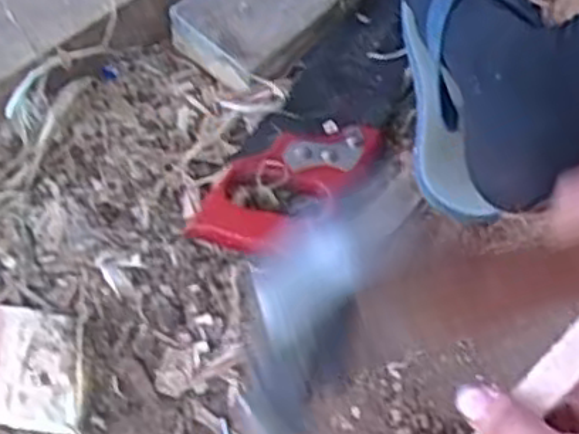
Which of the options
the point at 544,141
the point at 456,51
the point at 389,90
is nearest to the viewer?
the point at 544,141

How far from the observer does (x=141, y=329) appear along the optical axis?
1.999 feet

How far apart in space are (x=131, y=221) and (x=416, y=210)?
0.21 metres

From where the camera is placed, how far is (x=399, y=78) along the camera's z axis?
2.357 feet

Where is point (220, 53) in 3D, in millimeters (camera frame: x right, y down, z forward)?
(-55, -131, 723)

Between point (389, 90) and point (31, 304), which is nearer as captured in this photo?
point (31, 304)

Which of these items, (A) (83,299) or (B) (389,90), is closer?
(A) (83,299)

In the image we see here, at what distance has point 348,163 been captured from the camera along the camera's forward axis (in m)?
0.66

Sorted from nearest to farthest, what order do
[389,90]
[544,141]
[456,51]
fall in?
[544,141]
[456,51]
[389,90]

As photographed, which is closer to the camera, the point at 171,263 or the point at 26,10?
the point at 171,263

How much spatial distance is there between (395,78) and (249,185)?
0.15 metres

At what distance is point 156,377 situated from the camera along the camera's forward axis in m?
0.59

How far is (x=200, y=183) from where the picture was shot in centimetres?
67.6

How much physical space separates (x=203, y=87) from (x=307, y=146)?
4.76 inches

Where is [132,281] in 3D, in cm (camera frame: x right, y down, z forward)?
(-11.0, 4.5, 62.8)

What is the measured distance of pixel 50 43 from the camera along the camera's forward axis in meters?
0.69

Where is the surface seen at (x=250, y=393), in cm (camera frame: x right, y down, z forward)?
(-2.5, 11.2, 57.4)

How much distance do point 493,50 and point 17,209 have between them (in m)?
0.36

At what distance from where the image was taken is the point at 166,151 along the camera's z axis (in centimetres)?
69.8

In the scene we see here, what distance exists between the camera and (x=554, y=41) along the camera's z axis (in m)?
0.58

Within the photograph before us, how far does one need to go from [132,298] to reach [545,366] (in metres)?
0.31

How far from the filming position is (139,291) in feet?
2.05

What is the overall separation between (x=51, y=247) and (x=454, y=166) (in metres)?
0.30
